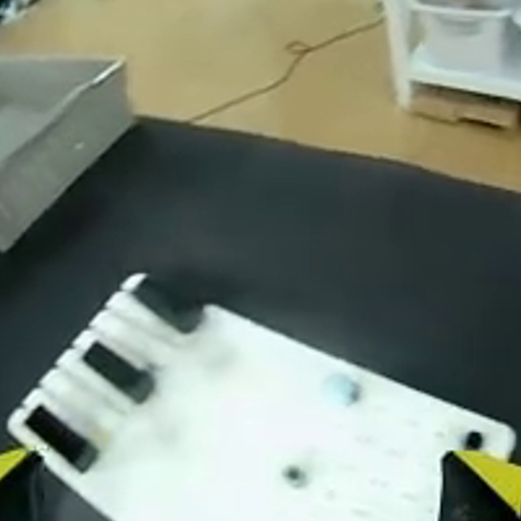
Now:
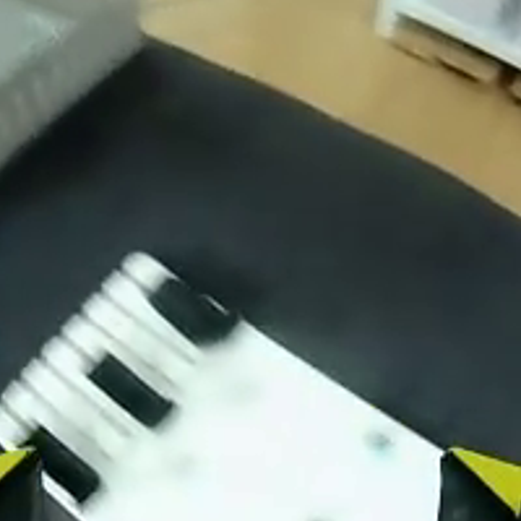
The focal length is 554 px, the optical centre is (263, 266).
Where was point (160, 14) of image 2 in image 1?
hidden
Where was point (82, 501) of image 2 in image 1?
[81, 472]
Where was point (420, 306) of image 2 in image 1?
[390, 271]
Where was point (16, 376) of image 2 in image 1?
[35, 384]
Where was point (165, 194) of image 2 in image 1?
[159, 227]
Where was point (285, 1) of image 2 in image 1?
[308, 95]
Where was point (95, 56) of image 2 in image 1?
[96, 134]
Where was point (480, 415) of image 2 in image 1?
[461, 356]
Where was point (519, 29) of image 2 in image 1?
out of view
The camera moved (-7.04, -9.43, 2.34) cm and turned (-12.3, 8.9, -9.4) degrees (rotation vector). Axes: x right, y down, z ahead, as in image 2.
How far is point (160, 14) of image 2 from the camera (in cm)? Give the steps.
In image 1: hidden, so can't triangulate
Depth ≈ 172.5 cm
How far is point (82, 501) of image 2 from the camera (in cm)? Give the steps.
In image 1: (81, 472)
Lens distortion: too large to triangulate
Depth ≈ 26.7 cm
